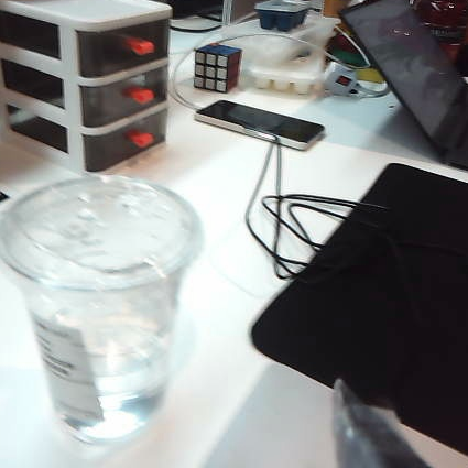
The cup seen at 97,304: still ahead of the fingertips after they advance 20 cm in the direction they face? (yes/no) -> no
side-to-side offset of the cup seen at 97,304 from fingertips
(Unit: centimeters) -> 3 cm left
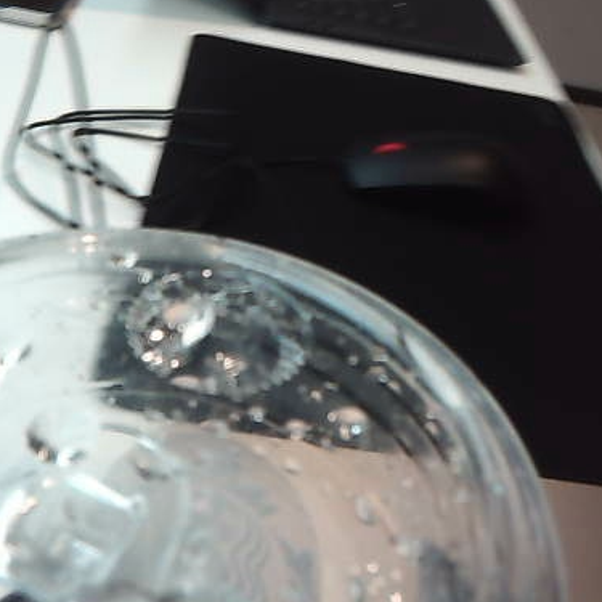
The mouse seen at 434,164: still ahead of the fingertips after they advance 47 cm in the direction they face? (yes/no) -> no
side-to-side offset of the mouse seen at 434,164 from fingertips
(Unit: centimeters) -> 13 cm right
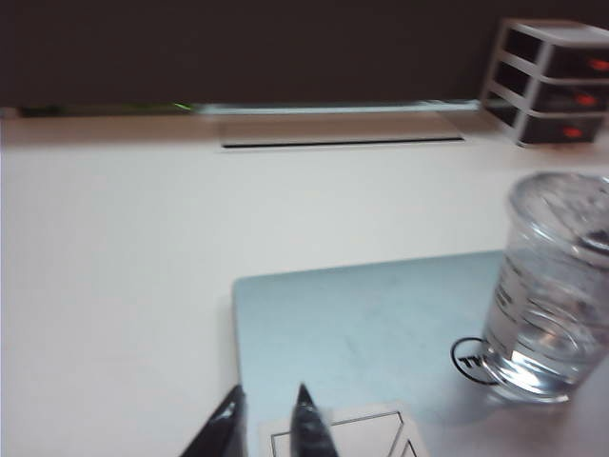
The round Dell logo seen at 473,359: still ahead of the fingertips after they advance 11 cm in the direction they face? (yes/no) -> yes
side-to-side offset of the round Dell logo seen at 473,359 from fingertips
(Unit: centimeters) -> 12 cm right
